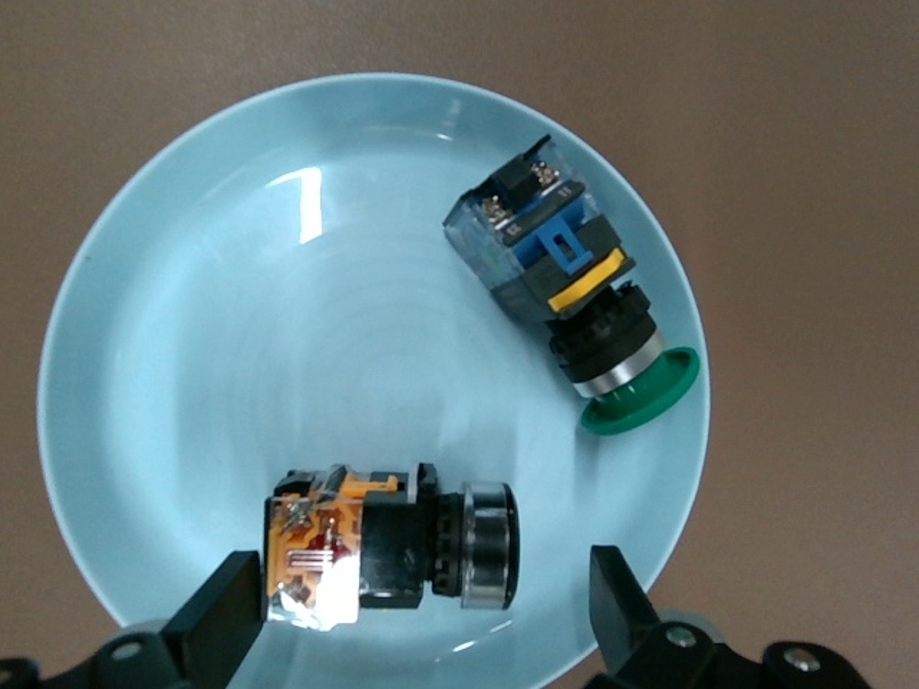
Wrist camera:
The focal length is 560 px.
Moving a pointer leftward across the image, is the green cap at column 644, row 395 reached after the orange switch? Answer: No
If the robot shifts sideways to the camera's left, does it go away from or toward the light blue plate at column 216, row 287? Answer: Toward
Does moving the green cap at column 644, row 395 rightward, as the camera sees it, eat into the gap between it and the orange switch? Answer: No
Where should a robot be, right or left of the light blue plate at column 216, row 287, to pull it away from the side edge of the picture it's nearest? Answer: Right
